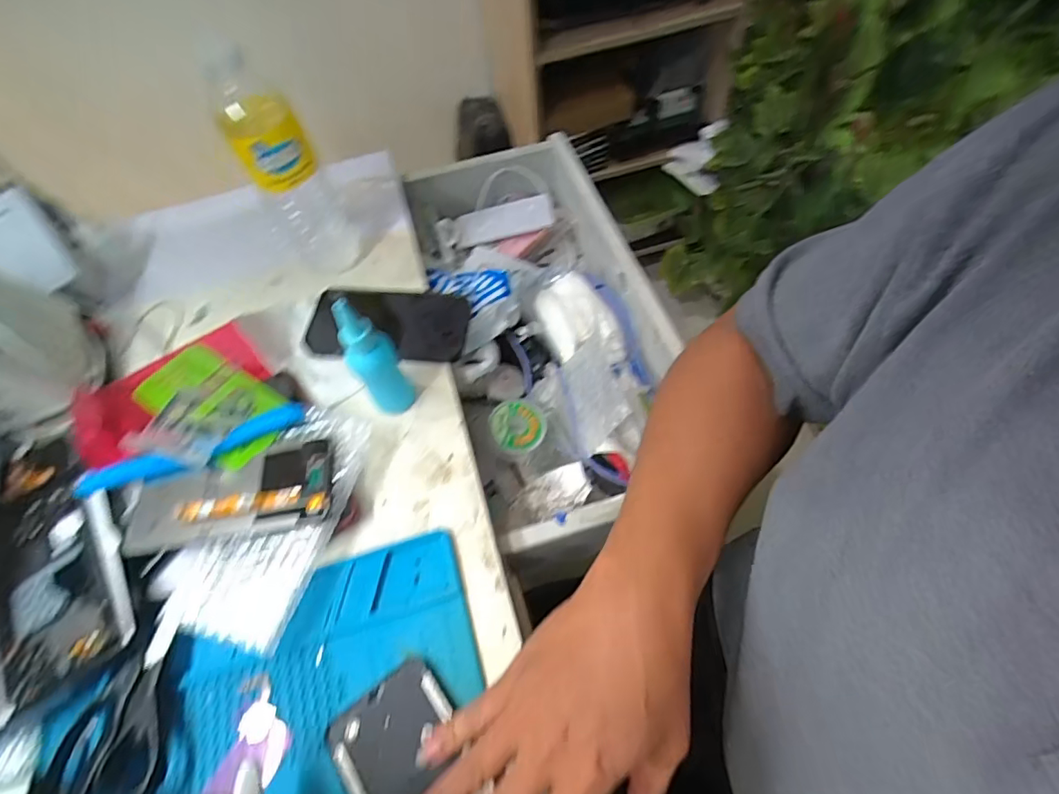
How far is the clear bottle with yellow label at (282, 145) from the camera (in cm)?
49.2
